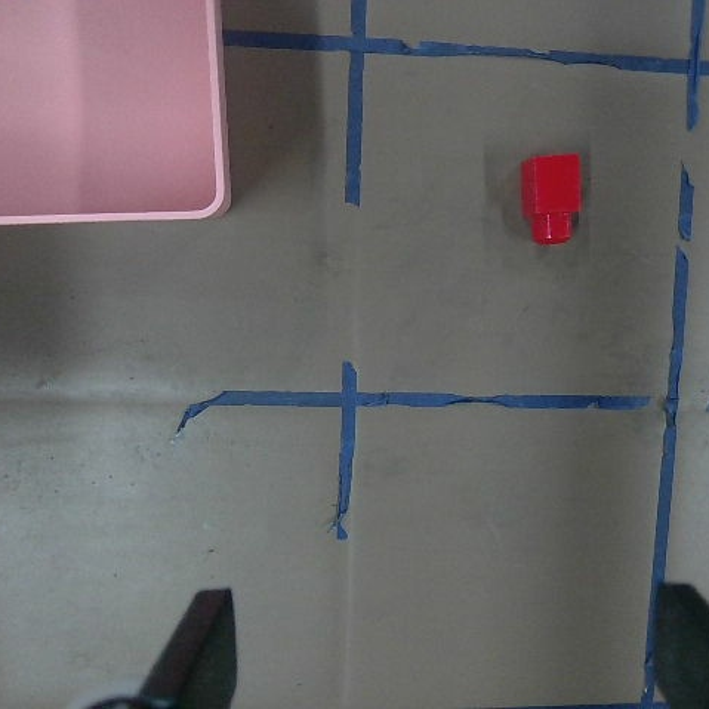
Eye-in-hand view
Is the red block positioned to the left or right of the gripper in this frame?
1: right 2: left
1
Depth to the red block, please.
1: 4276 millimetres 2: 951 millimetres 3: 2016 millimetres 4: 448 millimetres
4
